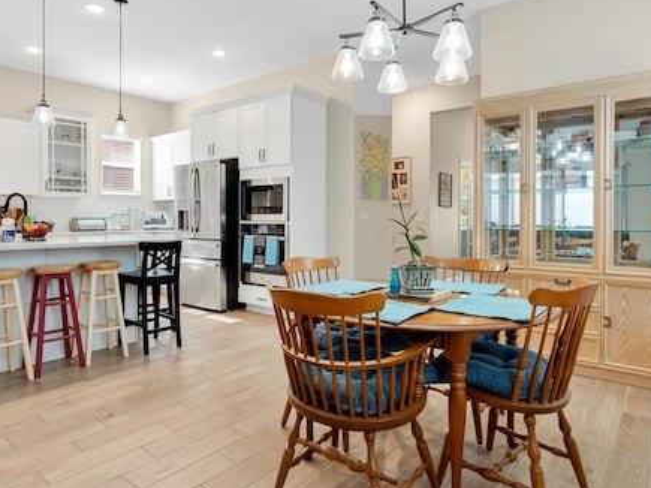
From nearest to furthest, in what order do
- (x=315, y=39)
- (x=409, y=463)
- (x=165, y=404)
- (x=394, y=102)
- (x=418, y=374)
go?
(x=418, y=374) → (x=409, y=463) → (x=165, y=404) → (x=315, y=39) → (x=394, y=102)

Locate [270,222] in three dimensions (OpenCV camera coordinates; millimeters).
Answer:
(-631, -248, 5058)

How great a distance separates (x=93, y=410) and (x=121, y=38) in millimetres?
3784

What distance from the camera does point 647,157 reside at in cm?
314

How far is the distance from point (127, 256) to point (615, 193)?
3.91 metres

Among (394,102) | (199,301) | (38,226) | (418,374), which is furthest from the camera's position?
(394,102)

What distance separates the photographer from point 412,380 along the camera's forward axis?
5.37 ft

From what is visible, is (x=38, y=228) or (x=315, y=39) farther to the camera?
(x=315, y=39)

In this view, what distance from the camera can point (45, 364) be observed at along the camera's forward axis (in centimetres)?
340

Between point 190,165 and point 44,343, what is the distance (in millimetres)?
2936

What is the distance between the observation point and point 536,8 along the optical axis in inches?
148

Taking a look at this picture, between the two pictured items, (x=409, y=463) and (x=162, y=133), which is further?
(x=162, y=133)

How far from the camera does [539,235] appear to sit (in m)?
3.51

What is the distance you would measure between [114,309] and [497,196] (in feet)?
11.0

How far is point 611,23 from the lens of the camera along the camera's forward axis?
346 centimetres

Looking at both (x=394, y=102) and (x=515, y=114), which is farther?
(x=394, y=102)

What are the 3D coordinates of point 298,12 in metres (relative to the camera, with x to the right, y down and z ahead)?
(-0.25, -2.10, 4.05)

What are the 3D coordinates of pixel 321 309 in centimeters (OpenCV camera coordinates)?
(-2, 21, 150)

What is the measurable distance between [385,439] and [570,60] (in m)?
3.21

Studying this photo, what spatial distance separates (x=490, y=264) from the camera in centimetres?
277

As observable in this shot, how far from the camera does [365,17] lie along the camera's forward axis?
415 cm

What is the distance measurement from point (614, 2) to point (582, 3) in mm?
211

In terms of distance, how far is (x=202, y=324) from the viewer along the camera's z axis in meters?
4.77
